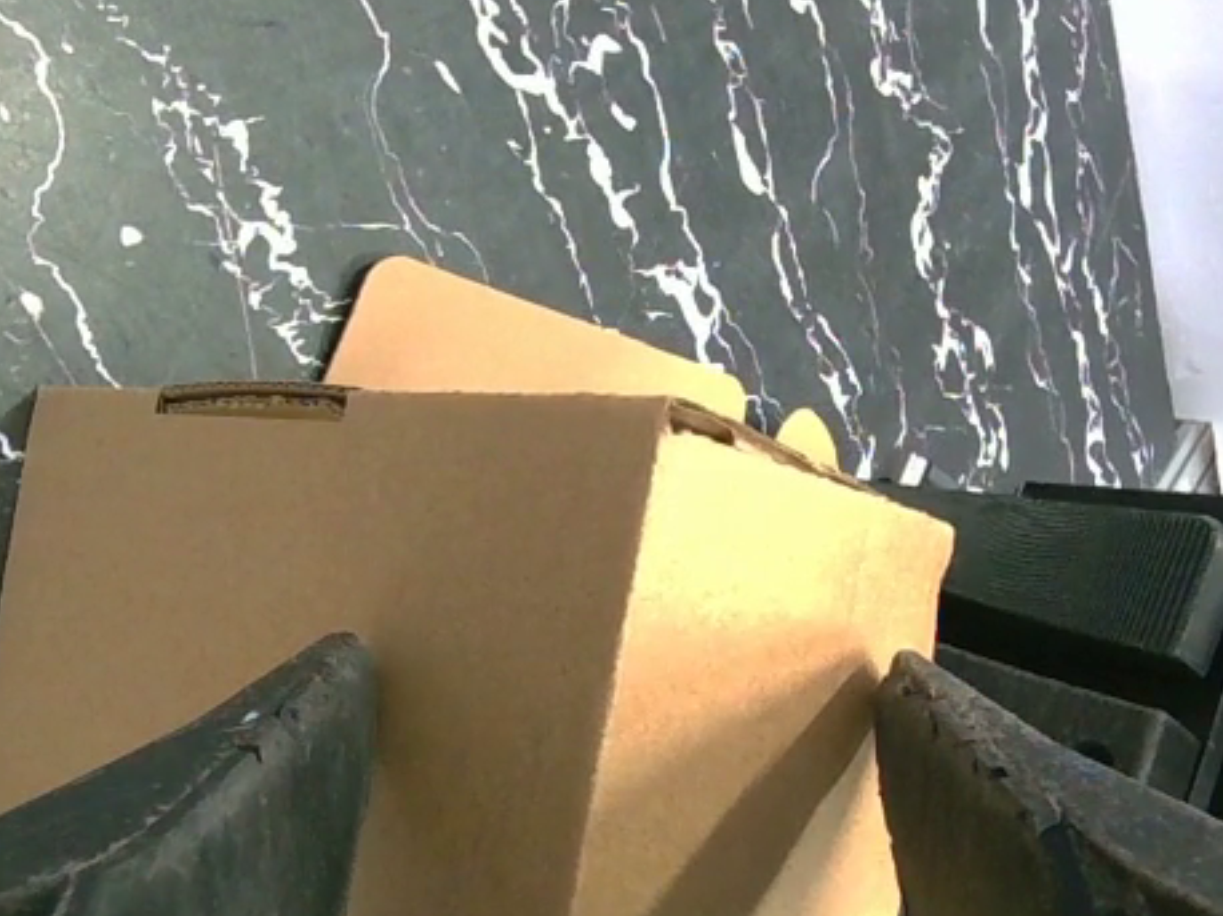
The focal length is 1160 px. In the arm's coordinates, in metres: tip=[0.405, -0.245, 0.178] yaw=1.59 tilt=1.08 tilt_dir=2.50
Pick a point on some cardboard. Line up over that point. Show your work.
Cardboard: at (634, 599)
Going straight down, the gripper lands at: (623, 661)
Gap right in the picture ≈ -0.021 m
Gap up in the picture ≈ 0.013 m
Picture right, in the arm's axes = (cos(yaw), sin(yaw)) = (cos(1.59), sin(1.59)) = (-0.019, 1.000)
Picture up, in the arm's axes = (-sin(yaw), cos(yaw)) = (-1.000, -0.019)
Move = gap right * picture right + gap up * picture up = -0.021 * (-0.019, 1.000) + 0.013 * (-1.000, -0.019) = (-0.013, -0.021) m
New position = tip + move = (0.405, -0.245) + (-0.013, -0.021) = (0.392, -0.266) m
Length of the move = sqrt((-0.013)^2 + (-0.021)^2) = 0.025 m
Lined up before moving (within 0.02 m)? 0.025 >= 0.02, so no
